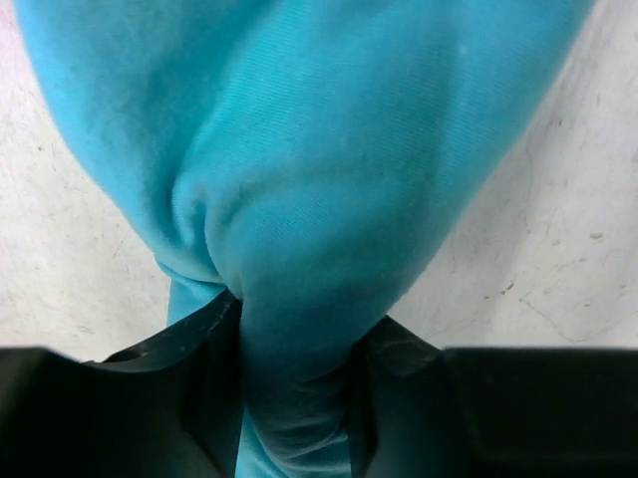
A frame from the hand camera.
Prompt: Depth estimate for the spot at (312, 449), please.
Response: 11.8 cm

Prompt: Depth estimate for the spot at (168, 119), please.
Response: 10.0 cm

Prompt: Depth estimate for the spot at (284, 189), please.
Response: 8.8 cm

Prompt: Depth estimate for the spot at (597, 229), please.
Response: 12.9 cm

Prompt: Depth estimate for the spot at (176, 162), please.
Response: 10.5 cm

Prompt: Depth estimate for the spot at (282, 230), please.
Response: 9.0 cm

